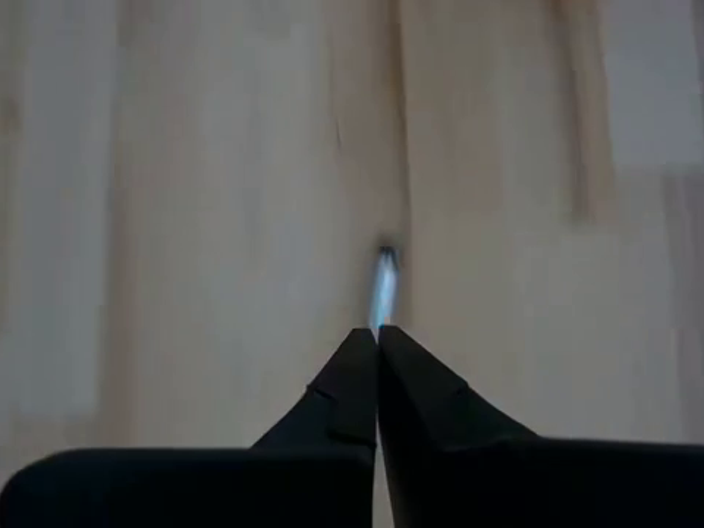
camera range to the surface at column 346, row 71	22.1 cm
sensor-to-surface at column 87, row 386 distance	20.1 cm
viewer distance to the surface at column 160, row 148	21.4 cm
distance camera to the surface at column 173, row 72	21.8 cm
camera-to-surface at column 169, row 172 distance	21.3 cm
